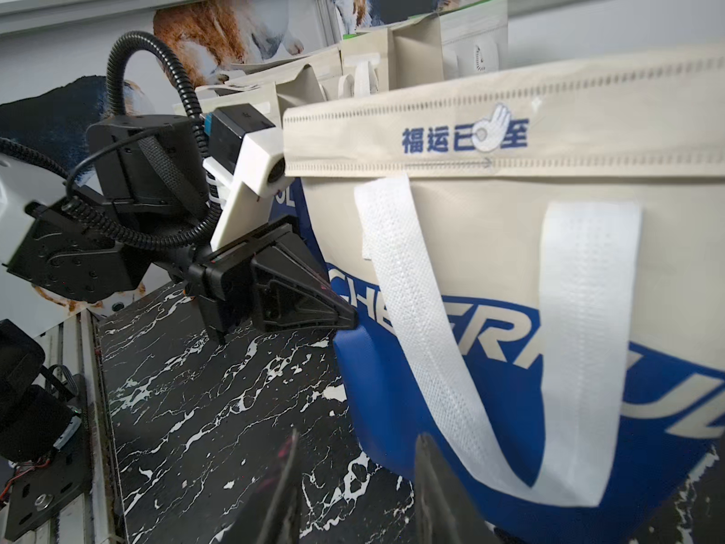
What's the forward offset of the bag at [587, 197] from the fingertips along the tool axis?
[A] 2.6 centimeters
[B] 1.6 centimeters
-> [A]
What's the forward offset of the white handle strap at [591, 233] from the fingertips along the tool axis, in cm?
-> 1.9 centimeters
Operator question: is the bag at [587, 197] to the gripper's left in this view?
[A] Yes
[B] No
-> [B]
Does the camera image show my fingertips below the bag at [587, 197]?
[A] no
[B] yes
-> [B]
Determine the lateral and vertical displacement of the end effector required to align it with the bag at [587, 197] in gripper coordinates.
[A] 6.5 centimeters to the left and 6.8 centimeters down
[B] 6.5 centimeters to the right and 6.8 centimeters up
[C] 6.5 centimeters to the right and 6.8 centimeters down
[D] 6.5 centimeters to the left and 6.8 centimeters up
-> [B]
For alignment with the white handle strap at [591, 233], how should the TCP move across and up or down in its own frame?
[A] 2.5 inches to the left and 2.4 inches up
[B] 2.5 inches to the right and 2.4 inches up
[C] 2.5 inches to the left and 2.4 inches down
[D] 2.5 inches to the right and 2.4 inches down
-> [B]
